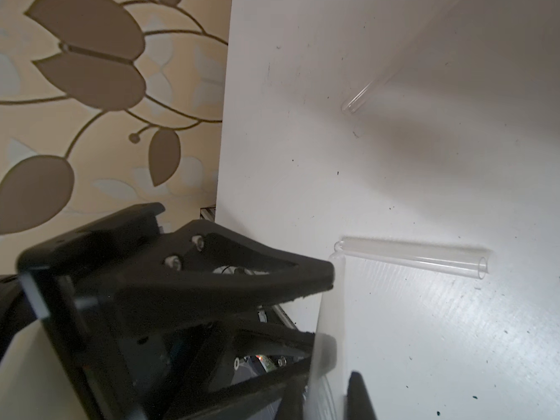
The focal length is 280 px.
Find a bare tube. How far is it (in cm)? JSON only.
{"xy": [437, 258], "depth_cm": 22.5}
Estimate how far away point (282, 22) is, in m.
0.345
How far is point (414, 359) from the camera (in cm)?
25.0
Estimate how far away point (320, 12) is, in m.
0.294
